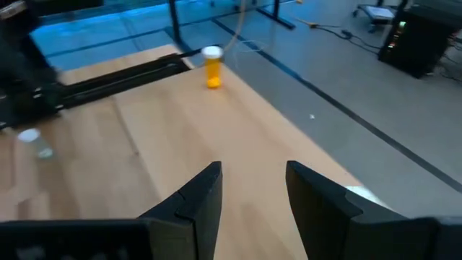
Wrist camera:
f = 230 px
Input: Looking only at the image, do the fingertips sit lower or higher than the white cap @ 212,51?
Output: The fingertips are lower in the image.
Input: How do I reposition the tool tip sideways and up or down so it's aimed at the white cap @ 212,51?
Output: You'd go 45 mm to the left and 45 mm up.
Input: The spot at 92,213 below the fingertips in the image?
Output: Yes.
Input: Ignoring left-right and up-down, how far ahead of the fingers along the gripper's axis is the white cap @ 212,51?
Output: 265 mm more.
